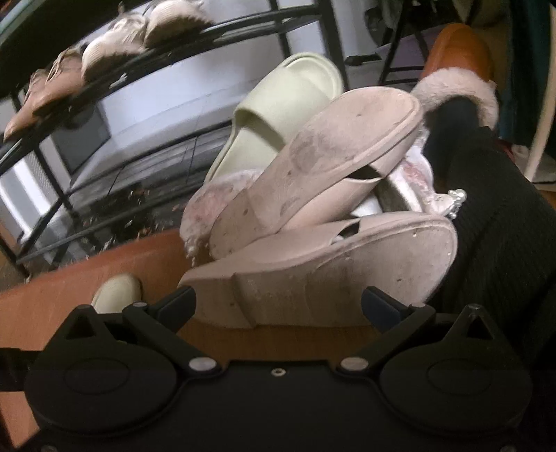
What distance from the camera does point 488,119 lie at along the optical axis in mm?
263

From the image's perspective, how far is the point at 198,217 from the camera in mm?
282

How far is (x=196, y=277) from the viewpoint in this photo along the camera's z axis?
0.205 meters

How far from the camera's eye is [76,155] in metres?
1.079

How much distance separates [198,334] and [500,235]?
291 mm

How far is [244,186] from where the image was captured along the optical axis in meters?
0.282

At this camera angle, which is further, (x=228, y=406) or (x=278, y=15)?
(x=278, y=15)

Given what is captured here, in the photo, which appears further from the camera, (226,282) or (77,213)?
(77,213)

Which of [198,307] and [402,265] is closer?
[402,265]

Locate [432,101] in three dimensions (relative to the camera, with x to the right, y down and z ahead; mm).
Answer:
(228, -187, 301)

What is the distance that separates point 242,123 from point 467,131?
0.300 metres

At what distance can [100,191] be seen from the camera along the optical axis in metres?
0.654

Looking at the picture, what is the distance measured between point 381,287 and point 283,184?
0.398ft

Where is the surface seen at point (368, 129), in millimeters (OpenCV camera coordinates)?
(72, -78, 188)

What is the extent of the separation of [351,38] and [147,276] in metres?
1.794

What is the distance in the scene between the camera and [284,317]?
0.213m

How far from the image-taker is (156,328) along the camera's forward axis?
0.226 feet
